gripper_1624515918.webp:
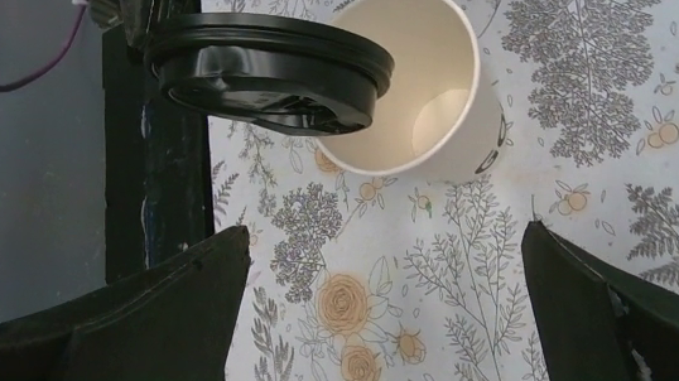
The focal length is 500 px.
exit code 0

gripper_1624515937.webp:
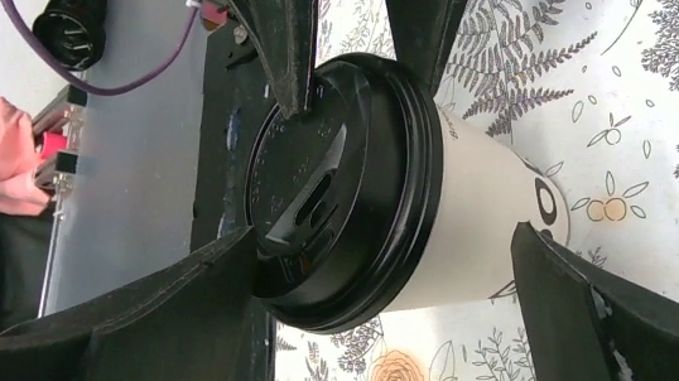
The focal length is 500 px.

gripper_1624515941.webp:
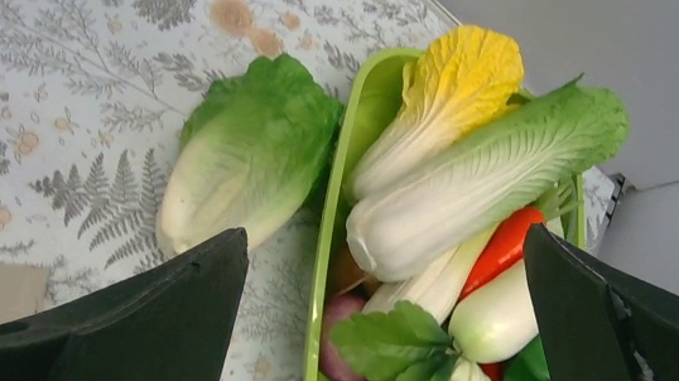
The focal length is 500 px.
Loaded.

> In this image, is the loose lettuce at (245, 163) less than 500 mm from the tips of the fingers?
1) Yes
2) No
1
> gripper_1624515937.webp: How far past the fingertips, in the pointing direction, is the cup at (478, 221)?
7 mm
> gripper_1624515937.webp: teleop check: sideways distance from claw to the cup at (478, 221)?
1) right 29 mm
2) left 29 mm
1
